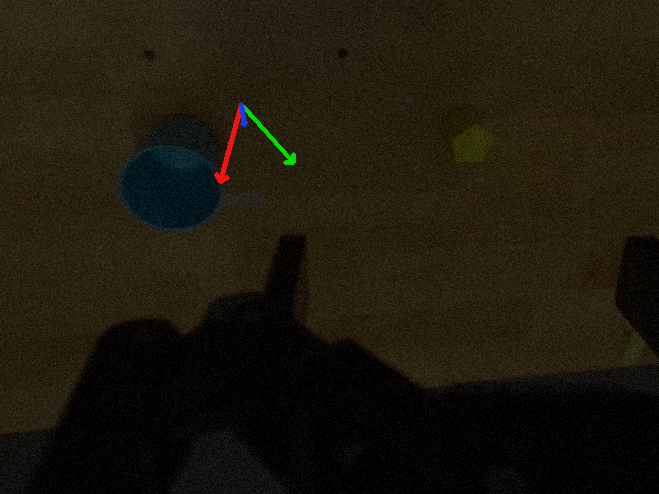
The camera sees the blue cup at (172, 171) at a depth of 52.9cm.
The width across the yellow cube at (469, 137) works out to 4.1cm.
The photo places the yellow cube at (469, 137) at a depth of 53.9cm.
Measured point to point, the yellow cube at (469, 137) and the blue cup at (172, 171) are 27.4cm apart.
